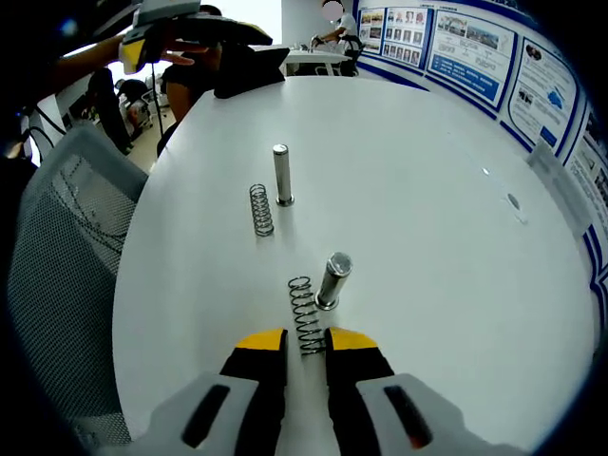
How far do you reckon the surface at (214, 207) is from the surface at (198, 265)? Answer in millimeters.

about 63 millimeters

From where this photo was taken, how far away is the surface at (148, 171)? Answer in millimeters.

about 1547 millimeters

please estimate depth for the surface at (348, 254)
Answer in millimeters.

about 155 millimeters

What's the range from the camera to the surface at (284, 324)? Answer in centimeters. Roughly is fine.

about 12 centimeters

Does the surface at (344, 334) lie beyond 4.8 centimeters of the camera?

yep

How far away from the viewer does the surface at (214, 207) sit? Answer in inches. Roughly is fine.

about 7 inches

